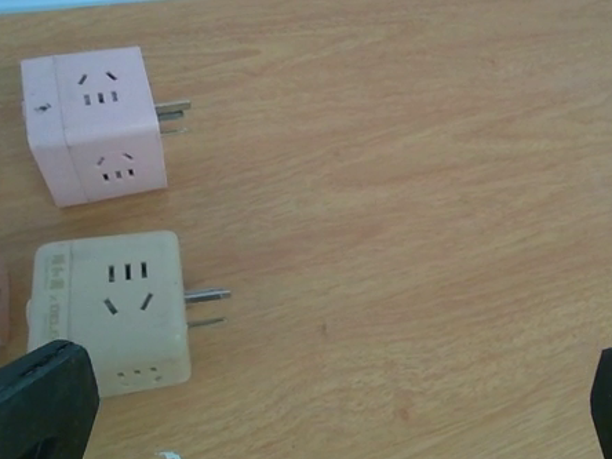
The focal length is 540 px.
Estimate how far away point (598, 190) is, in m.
0.373
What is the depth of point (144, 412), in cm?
24.5
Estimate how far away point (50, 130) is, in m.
0.251
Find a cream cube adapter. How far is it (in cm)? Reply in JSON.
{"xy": [108, 294], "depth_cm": 21.5}
